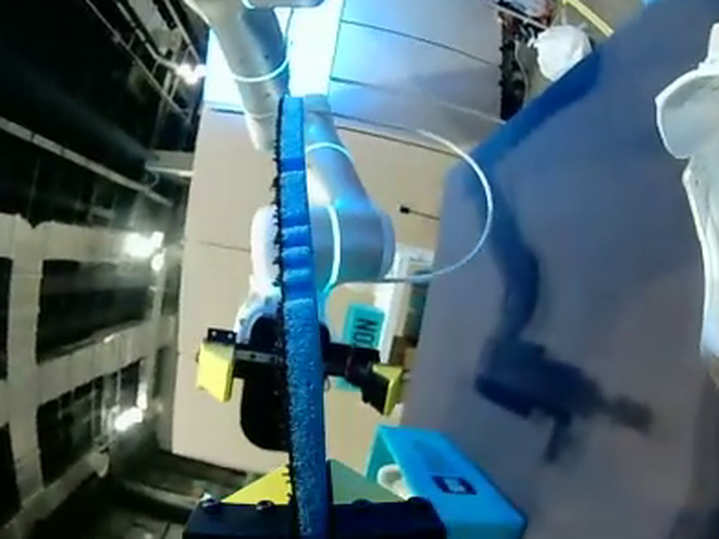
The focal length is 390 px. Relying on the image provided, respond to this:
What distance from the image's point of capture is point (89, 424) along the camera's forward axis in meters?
5.277

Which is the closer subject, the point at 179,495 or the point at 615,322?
the point at 615,322

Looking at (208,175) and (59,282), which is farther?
(59,282)

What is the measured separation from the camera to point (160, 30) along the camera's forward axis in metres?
5.220

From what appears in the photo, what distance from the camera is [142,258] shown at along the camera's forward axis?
665.8 cm

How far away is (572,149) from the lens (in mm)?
483

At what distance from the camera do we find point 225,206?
2154 mm

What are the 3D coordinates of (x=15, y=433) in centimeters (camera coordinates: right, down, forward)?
(-488.9, 221.4, 354.4)

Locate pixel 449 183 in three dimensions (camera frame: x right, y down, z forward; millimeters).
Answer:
(250, -240, 1039)

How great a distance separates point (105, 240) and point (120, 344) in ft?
6.528

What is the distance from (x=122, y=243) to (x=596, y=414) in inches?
286.40

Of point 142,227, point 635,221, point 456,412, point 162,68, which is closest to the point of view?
point 635,221

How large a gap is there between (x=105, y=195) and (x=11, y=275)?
2.192 meters

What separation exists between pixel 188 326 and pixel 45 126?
407.5 cm

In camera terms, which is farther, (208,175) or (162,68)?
(162,68)

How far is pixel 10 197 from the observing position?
340.2 cm

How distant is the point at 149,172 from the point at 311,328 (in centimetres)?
750.0

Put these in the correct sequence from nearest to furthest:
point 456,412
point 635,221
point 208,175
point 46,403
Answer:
point 635,221
point 456,412
point 208,175
point 46,403

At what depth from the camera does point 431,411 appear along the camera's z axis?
82.3cm

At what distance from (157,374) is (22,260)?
3720 millimetres

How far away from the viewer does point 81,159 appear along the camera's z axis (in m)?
4.569

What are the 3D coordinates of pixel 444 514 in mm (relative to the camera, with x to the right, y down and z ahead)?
(107, 282, 384)

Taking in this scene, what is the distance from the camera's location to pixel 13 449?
3.466 m
